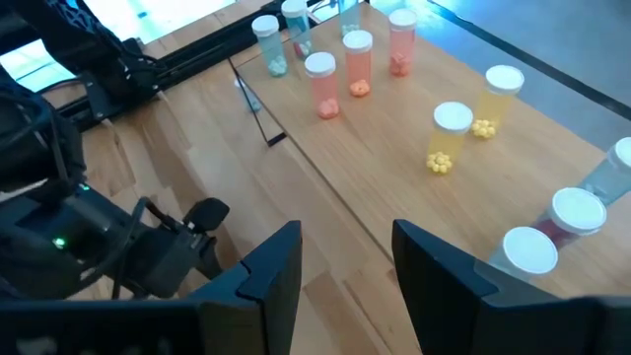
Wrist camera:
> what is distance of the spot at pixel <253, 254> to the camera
7.8 centimetres
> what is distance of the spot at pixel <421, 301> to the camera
8.2 centimetres
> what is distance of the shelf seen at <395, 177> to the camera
27.5 centimetres
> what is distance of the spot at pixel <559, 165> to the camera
26.2 centimetres
